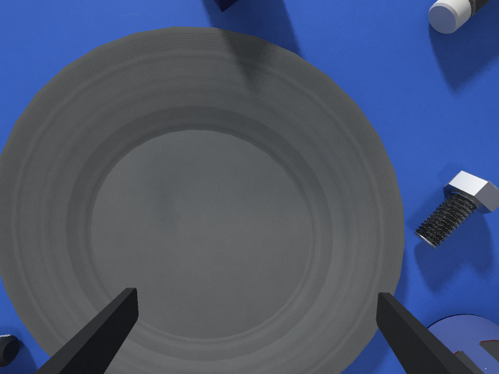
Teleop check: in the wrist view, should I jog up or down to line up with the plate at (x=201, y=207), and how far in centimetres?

up 2.6

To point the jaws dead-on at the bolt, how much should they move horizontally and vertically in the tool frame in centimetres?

right 11.6 / up 3.1

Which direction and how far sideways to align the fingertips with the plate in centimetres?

left 3.5

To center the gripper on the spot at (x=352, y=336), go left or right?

right

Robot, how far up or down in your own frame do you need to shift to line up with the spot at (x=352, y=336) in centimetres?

down 5.5

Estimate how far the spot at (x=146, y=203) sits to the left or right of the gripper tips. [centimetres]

left 7.0

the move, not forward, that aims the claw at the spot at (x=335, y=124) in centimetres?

right 4.4 / up 7.7

